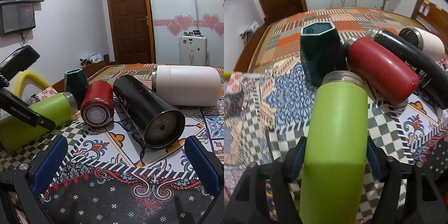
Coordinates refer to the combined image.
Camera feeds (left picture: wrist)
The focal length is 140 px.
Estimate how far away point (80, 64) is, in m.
1.957
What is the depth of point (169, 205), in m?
0.105
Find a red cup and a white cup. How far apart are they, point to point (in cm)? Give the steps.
Red cup: at (98, 107), depth: about 22.4 cm
White cup: at (188, 89), depth: about 23.2 cm
Difference across the image: about 16.0 cm
Depth difference = 23.2 - 22.4 = 0.8 cm
Total distance = sqrt(difference across the image^2 + depth difference^2) = sqrt(16.0^2 + 0.8^2) = 16.0 cm
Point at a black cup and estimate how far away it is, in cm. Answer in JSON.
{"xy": [147, 113], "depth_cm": 16.7}
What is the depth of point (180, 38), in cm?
151.5
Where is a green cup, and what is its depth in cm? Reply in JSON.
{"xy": [54, 107], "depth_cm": 24.3}
